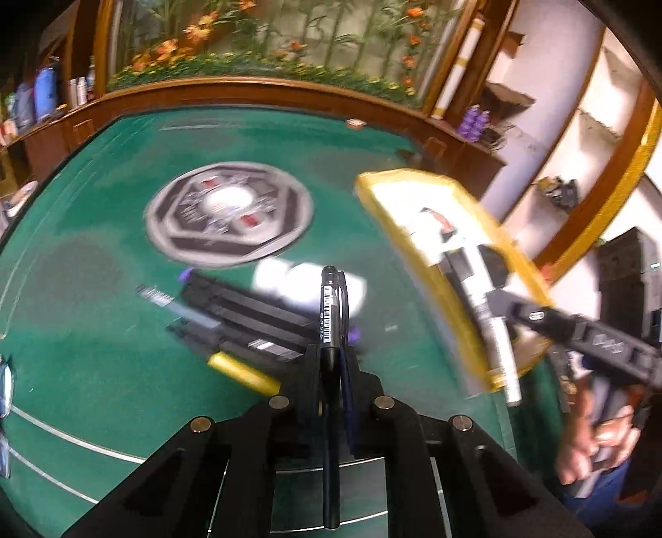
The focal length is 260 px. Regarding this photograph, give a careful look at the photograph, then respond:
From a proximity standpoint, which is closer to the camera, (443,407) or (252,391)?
(252,391)

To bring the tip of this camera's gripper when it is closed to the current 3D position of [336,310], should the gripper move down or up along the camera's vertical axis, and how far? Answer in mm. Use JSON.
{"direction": "up", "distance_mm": 22}

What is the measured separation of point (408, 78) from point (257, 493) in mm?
1576

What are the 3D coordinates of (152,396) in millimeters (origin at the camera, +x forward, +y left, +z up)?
(133, 122, -77)

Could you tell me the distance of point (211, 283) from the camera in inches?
7.24

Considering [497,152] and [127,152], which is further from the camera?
[497,152]

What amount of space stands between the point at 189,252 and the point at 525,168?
1.715m

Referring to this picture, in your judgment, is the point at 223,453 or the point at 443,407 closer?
the point at 223,453

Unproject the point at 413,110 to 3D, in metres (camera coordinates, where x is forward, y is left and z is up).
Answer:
(1.107, -0.481, 0.975)

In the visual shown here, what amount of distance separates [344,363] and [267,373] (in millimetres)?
79

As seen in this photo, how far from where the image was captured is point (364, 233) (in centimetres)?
28.8

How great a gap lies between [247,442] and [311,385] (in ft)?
0.118

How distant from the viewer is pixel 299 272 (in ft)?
0.621

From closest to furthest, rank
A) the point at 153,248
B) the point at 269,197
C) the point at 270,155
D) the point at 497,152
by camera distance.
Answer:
1. the point at 153,248
2. the point at 269,197
3. the point at 270,155
4. the point at 497,152

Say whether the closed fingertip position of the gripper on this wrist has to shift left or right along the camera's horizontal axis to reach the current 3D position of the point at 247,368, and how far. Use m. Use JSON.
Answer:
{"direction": "left", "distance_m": 0.054}

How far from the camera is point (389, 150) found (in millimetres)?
495

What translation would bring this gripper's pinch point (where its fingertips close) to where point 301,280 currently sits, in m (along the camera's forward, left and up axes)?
(0.056, 0.019, 0.039)

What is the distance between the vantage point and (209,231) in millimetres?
232

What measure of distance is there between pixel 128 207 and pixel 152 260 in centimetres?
10.7

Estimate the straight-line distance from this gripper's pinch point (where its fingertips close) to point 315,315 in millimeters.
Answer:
62

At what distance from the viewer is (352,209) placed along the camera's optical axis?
31.1 centimetres

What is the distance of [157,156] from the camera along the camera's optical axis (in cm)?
29.8

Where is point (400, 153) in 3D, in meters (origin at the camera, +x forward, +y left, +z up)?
(0.491, -0.163, 0.292)

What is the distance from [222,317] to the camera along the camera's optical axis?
17.3cm

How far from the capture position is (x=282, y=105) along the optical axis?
99.1cm

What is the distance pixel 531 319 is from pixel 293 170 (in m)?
0.337

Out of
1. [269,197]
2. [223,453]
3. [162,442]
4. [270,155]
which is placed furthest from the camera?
[270,155]
